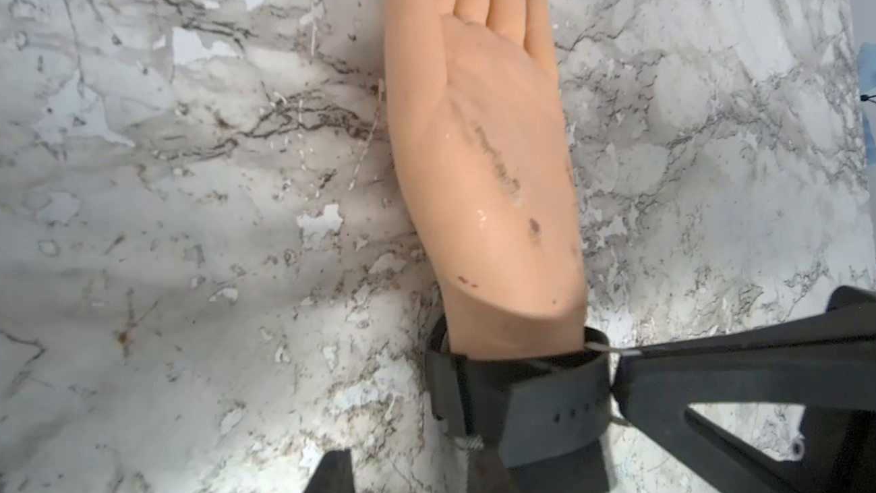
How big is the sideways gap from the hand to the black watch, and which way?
Laterally, the black watch lies away from the gripper tips by 1.2in right.
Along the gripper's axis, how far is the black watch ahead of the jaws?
To be level with the black watch, the gripper must still advance 1.0in.
